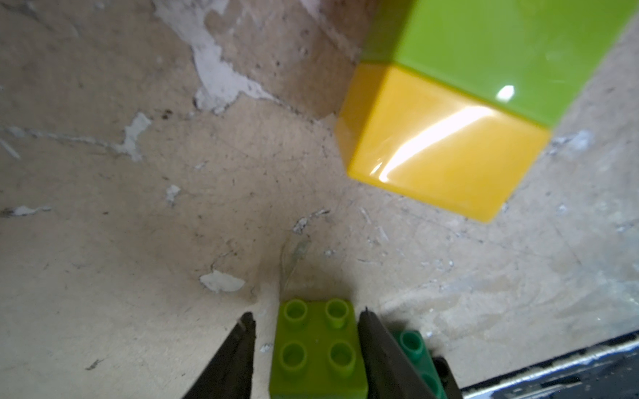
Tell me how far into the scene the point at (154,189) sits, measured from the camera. 81 millimetres.
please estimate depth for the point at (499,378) I'd say 139 millimetres.
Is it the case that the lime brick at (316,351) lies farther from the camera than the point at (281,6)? yes
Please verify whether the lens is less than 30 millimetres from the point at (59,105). no
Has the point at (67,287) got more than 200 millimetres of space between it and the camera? no
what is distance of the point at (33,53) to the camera 62 millimetres from the camera.
